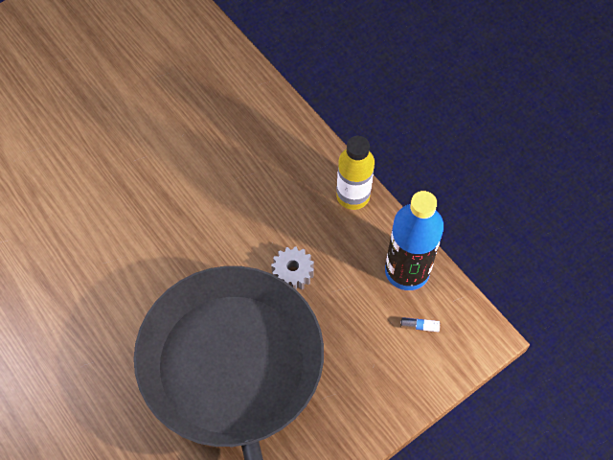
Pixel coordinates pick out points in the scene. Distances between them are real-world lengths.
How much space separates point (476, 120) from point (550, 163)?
22.9 cm

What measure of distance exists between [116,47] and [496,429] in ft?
4.057

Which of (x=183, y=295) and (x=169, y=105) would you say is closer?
(x=183, y=295)

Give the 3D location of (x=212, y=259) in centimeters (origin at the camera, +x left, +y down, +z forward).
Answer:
(13.0, 4.0, 125.1)

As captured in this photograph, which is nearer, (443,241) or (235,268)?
(235,268)

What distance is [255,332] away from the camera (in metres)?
1.199

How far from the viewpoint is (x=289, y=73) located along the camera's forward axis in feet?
8.324

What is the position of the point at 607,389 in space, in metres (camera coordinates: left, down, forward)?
(-0.706, 0.374, 2.124)

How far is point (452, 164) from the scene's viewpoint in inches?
94.61

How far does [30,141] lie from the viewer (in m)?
1.338

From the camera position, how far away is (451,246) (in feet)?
7.520

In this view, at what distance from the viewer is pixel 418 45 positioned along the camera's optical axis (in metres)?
2.583

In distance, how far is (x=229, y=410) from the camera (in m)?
1.150

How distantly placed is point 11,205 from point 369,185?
1.671 feet

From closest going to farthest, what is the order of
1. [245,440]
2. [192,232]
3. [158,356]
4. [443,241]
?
[245,440] → [158,356] → [192,232] → [443,241]

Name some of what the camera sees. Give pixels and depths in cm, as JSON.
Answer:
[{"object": "bottle", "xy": [414, 242], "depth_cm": 110.9}, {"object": "battery", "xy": [420, 324], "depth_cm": 119.4}]

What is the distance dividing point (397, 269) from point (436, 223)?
11.2 cm

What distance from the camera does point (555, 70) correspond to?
254.5 centimetres
